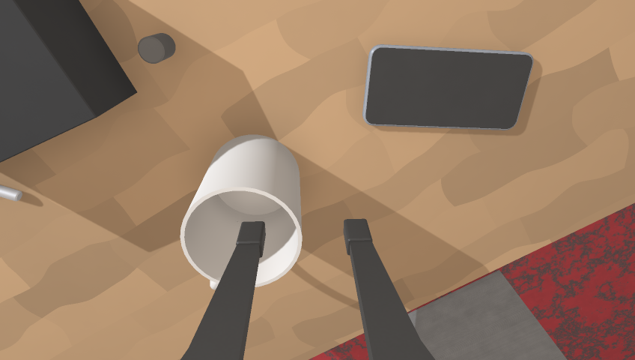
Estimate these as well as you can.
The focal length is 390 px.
The cylinder at <156, 48> is how far from the camera?
Answer: approx. 0.305 m
Straight-line distance, gripper fingertips to the phone at <445, 87>?
Answer: approx. 0.260 m
Check whether the cylinder at <156, 48> lies right of the TCP. Answer yes or no.
Answer: no
In this image, how far are the gripper's fingertips from the mug at <228, 210>?
Answer: approx. 0.256 m
